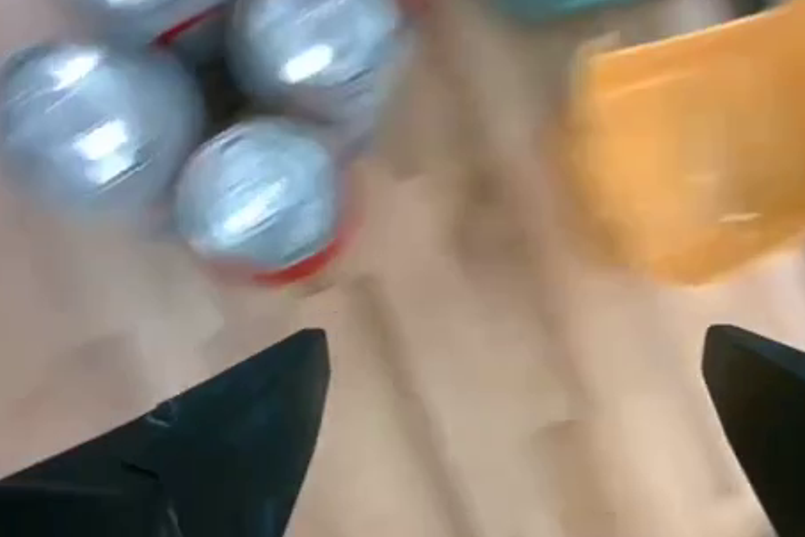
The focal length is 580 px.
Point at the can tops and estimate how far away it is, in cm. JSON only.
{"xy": [258, 201], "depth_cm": 20.4}
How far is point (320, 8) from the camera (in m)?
0.216
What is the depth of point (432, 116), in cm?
35.1
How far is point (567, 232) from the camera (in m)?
0.370
